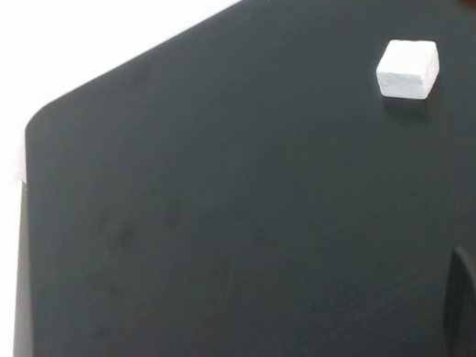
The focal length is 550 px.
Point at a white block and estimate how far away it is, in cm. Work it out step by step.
Location: (408, 69)
Endpoints: (376, 69), (439, 71)
Size in the image = sqrt((439 - 376)^2 + (71 - 69)^2) = 63 px
Real size: about 4.7 cm
Depth = focal length * real size / size in the image = 550 * 4.7 / 63 = 41.0 cm
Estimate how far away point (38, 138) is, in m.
0.541
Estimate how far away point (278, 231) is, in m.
0.365
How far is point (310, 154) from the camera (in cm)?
40.4
